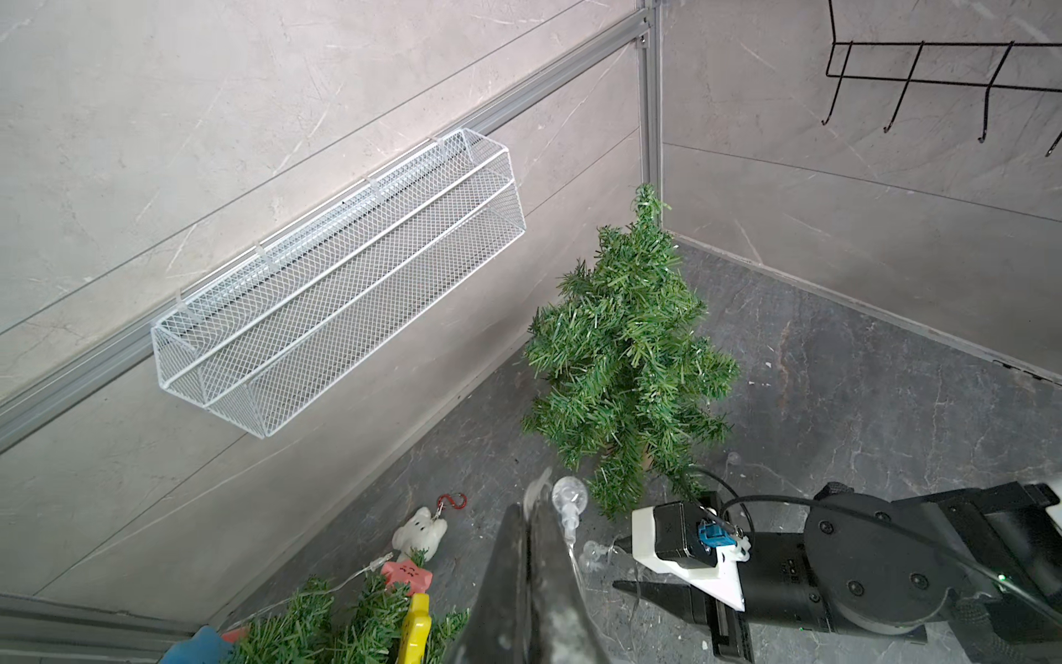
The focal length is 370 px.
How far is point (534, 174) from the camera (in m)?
0.681
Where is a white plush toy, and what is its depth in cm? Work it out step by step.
Pixel: (422, 531)
Opposite edges: (401, 526), (435, 550)
Span in pixels = sqrt((435 - 401)^2 + (550 - 526)^2) = 42 px
Actual span ≈ 6.5 cm
Distance from the camera = focal length * actual span / span in pixels = 370 * 6.5 / 42 = 57.3 cm
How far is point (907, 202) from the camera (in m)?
0.573
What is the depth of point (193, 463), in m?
0.522
